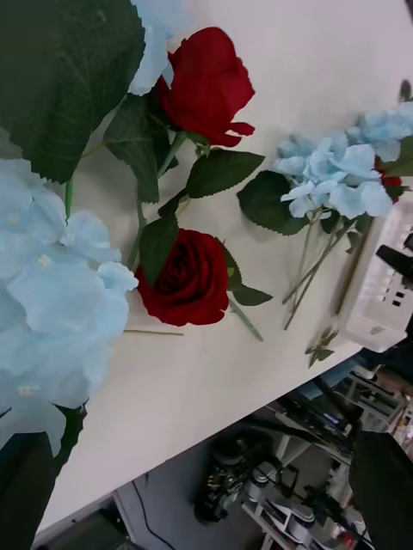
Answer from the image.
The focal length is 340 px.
Can you estimate how far the spot at <313, 17> is from the blue flowers @ <51, 308> (cm)? Format: JSON
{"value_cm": 42.8}
How far would I have to move to get from the spot at <153, 267> to the spot at <354, 9> in a straight line (cm)? Format: JSON
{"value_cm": 44.3}
Would you say the spot at <178, 198> or the blue flowers @ <51, 308> is farther from the camera? Format: JSON
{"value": "spot at <178, 198>"}
Which has the lower depth value, the spot at <354, 9> or the spot at <107, 152>? Format: JSON
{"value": "spot at <107, 152>"}
